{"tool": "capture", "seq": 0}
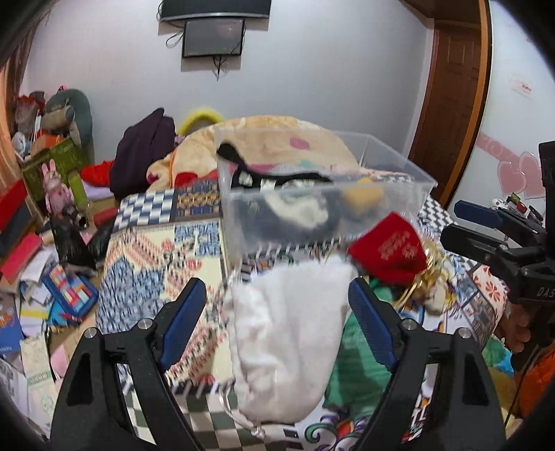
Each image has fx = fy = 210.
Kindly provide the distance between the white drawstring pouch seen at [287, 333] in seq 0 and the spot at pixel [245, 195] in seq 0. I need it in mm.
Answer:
94
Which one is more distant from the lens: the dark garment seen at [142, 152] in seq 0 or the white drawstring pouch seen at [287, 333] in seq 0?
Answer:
dark garment
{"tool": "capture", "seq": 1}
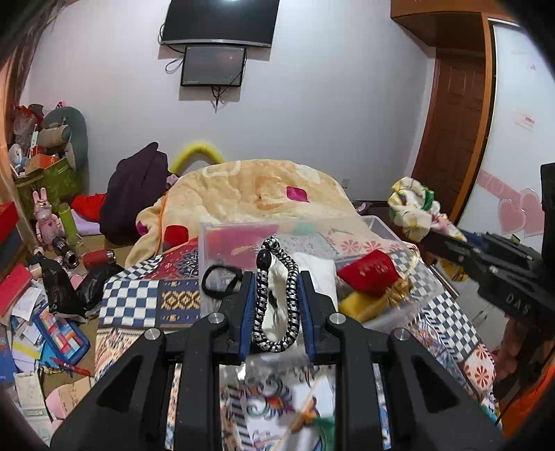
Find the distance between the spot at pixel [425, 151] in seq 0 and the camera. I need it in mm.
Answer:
1783
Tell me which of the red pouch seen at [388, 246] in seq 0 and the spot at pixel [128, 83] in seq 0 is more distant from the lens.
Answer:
spot at pixel [128, 83] in seq 0
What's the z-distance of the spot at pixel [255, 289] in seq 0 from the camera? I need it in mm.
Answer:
132
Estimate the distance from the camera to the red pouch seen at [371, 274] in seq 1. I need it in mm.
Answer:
228
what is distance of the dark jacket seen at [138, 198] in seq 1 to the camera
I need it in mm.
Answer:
614
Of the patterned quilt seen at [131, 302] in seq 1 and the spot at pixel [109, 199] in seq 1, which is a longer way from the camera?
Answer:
spot at pixel [109, 199] in seq 1
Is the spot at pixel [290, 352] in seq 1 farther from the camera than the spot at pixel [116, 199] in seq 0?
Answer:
No.
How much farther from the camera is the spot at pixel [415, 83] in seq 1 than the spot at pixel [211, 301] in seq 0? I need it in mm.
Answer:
1325
